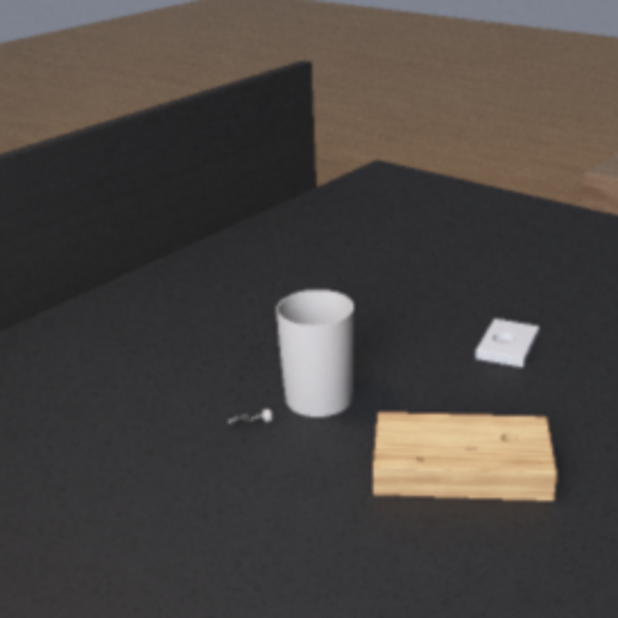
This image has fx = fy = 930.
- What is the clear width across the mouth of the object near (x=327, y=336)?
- 2.7in
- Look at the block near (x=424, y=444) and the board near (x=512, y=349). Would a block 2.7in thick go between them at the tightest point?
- Yes
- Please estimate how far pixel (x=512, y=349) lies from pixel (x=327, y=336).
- 8.8in
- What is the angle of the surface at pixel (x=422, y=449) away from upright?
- 90°
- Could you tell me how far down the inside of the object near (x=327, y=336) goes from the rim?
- 3.7in
